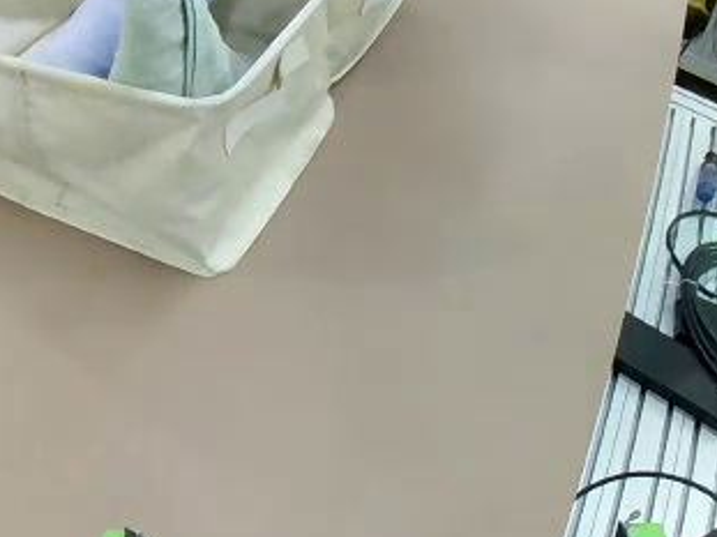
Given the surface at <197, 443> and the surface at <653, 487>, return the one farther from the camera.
surface at <653, 487>
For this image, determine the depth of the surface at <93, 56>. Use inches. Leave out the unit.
21.1
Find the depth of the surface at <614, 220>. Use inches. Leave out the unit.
25.9
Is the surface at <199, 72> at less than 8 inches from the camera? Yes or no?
no
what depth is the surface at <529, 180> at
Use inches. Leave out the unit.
26.4
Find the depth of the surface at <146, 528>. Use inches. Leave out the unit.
16.9
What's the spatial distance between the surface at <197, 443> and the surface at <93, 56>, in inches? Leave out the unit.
10.6
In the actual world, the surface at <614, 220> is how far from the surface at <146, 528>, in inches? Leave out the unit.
17.1
